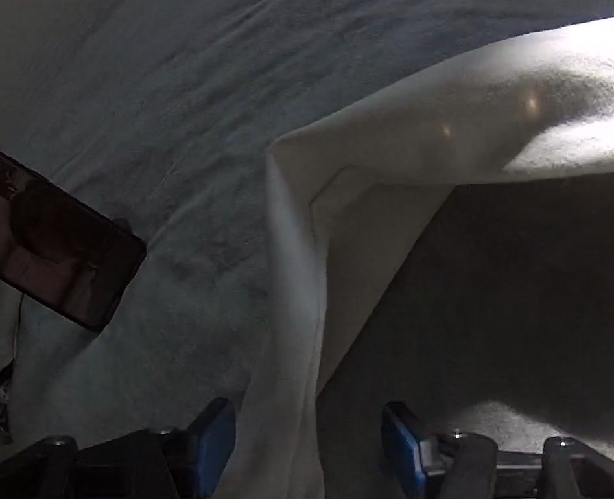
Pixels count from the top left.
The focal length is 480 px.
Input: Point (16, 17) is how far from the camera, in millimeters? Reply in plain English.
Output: 960 mm or so.
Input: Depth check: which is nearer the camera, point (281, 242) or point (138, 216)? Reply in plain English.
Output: Looks like point (281, 242).
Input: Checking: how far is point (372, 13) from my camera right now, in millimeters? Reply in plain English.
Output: Point (372, 13) sits about 268 mm away.
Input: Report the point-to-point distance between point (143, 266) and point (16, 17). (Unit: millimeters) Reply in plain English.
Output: About 1093 mm.
